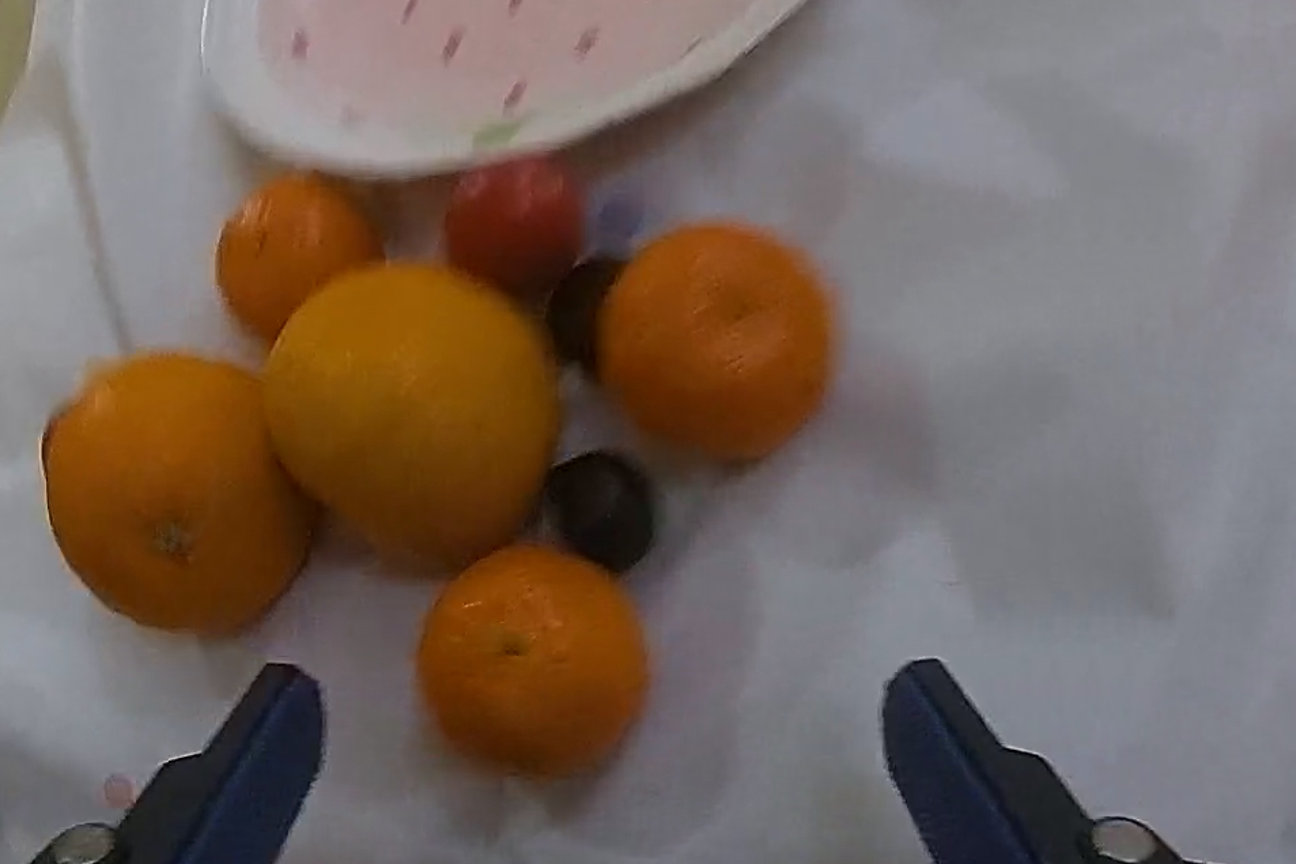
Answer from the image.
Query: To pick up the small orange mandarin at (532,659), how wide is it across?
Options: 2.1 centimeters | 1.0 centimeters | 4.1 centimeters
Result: 4.1 centimeters
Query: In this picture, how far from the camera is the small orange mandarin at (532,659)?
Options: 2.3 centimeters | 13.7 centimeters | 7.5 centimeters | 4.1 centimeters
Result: 13.7 centimeters
